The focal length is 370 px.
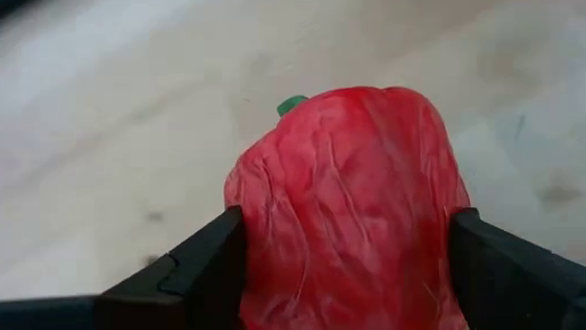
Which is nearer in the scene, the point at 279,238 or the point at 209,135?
the point at 279,238

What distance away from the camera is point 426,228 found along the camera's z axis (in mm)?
95

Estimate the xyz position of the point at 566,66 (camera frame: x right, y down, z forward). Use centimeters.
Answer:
(13.0, -4.7, 16.5)

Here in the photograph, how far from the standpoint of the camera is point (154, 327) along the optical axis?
0.167ft

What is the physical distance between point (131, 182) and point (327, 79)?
0.400 feet

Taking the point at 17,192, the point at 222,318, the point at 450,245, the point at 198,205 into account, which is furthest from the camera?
the point at 17,192

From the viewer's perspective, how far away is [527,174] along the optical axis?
0.518 feet

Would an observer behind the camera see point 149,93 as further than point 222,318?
Yes

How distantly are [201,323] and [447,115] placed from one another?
0.494 feet

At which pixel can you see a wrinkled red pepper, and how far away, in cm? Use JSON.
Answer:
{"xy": [347, 216], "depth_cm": 9.3}

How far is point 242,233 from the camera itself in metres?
0.09

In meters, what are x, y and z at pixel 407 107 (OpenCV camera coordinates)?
(0.033, -0.016, 0.103)

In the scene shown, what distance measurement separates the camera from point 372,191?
93 millimetres

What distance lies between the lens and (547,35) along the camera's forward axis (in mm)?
170

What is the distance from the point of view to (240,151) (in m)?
0.20

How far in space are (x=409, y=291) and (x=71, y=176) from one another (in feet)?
0.67

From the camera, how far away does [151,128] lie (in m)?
0.22

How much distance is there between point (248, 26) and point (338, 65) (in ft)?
0.20
